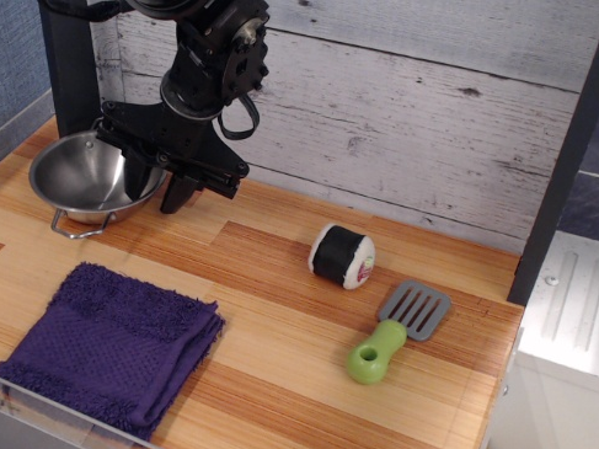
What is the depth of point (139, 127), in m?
0.478
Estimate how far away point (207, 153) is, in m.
0.485
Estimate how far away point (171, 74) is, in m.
0.432
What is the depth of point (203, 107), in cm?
43.4
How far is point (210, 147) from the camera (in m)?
0.488
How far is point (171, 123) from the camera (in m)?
0.455
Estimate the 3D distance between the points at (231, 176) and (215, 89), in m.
0.079
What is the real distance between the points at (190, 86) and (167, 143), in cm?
5.4
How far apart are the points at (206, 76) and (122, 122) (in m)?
0.085
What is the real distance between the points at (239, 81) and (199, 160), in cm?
7.4
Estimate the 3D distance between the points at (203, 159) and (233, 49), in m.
0.107
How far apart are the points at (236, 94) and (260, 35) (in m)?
0.048
